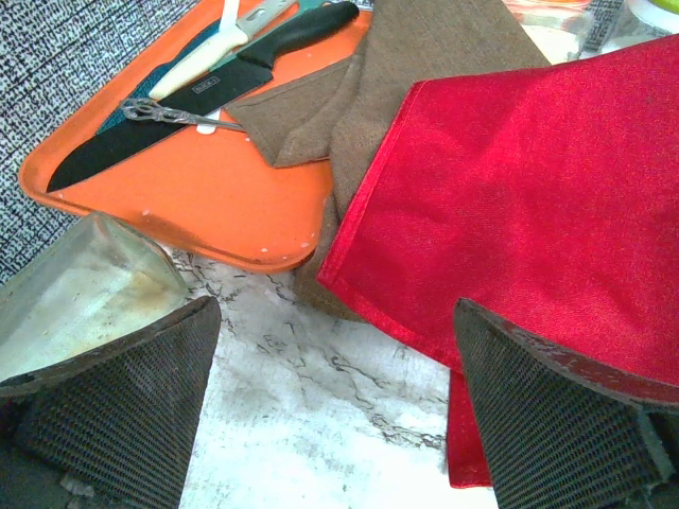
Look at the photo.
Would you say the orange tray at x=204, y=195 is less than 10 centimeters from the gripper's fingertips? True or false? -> false
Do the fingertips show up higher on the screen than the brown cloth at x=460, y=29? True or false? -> false
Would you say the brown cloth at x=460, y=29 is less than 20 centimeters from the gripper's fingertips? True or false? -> false
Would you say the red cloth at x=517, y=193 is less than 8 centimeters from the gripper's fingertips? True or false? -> false
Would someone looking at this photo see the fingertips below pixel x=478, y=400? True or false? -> false
